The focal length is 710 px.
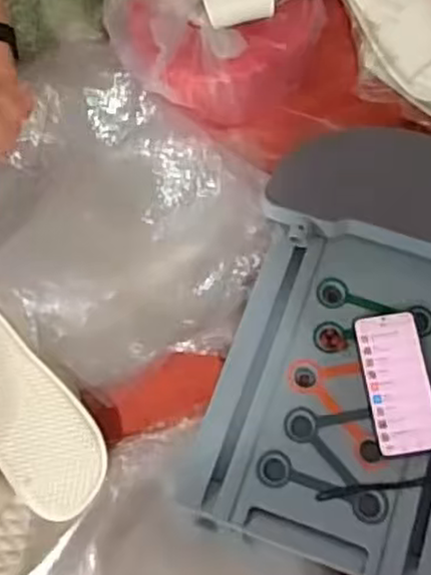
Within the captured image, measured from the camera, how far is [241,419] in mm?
874

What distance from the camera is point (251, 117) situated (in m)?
1.053

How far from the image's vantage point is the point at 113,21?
104.4 cm

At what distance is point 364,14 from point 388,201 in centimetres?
31.4

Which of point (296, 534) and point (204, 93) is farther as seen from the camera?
point (204, 93)

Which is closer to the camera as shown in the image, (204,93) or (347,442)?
(347,442)

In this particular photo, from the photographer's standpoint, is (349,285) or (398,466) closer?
(398,466)

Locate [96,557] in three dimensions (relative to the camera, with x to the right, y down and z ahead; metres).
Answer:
(-0.133, 0.304, 0.866)

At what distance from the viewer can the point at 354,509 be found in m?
0.823

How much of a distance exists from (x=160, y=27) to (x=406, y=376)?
22.35 inches

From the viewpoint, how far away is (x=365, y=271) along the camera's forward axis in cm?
92.1

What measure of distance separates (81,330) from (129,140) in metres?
0.299

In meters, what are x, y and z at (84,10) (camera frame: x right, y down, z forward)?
(-0.205, -0.436, 1.093)

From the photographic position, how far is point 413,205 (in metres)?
0.901

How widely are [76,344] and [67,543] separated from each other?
0.733 feet

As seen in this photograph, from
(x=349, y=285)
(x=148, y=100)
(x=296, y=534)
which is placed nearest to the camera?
(x=296, y=534)

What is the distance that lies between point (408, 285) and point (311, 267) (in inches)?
5.02

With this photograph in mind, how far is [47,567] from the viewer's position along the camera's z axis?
85.0 cm

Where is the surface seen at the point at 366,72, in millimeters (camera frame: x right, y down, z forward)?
(229, -326, 1035)

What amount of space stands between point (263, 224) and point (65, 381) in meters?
0.327

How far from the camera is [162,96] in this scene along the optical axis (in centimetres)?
100.4

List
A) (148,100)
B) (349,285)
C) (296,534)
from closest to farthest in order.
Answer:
(296,534)
(349,285)
(148,100)

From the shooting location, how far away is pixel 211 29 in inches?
38.65
